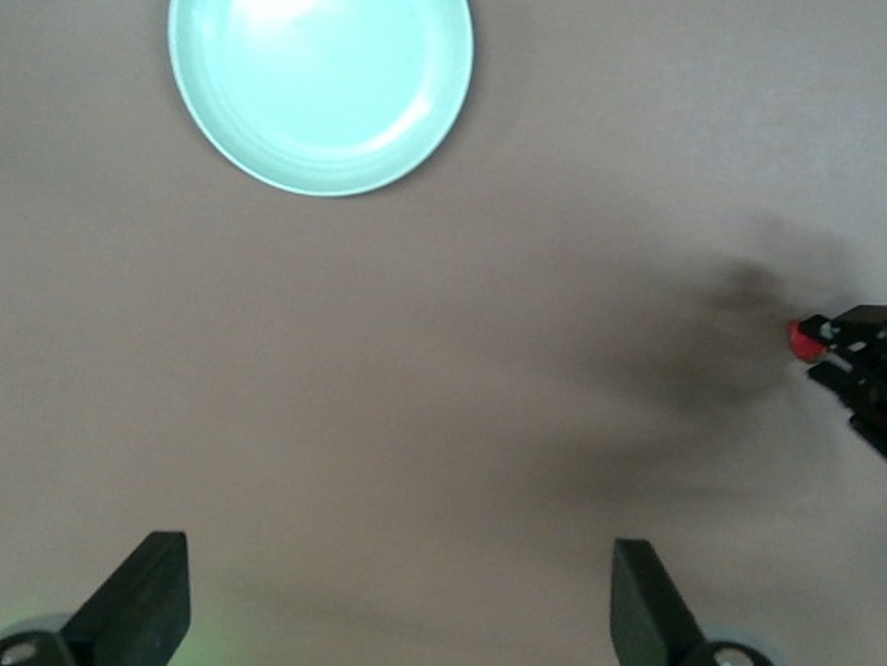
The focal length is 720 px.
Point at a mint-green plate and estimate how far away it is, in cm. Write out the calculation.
Pixel: (322, 32)
Opposite edges: (170, 37), (471, 37)
Size in pixels = 471 − 170 = 301 px
Physical size ≈ 19.8 cm
Distance from the camera = focal length × physical size ÷ size in pixels = 720 × 19.8 ÷ 301 = 47.4 cm
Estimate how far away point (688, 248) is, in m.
0.567
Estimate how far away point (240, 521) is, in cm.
61.3
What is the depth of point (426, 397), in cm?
58.8
